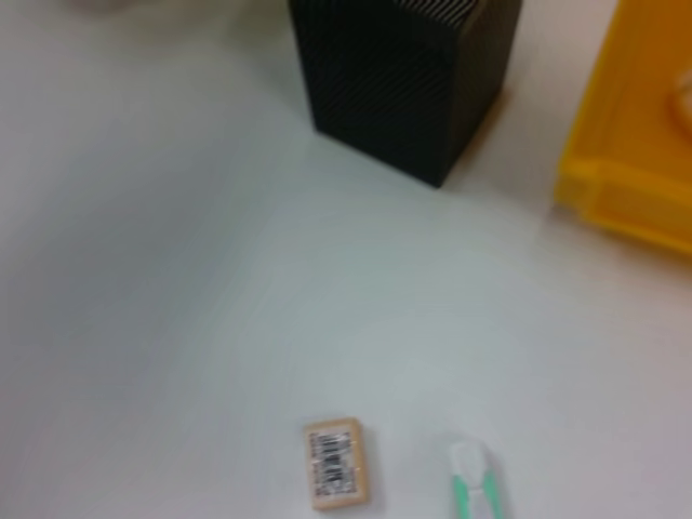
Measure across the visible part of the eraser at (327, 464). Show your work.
Actual size ≈ 2.3 cm
Edges: (307, 467), (365, 460)
Apparent size = √((365 − 307)² + (467 − 460)²) = 58 px
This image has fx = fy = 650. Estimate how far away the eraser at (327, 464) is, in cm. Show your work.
Distance from the camera = focal length × actual size / apparent size = 650 × 2.3 / 58 = 25.8 cm
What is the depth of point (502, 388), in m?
0.27
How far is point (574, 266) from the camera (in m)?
0.29
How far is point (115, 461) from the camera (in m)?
0.27
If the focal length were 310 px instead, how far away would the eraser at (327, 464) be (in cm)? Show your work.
Distance from the camera = focal length × actual size / apparent size = 310 × 2.3 / 58 = 12.3 cm
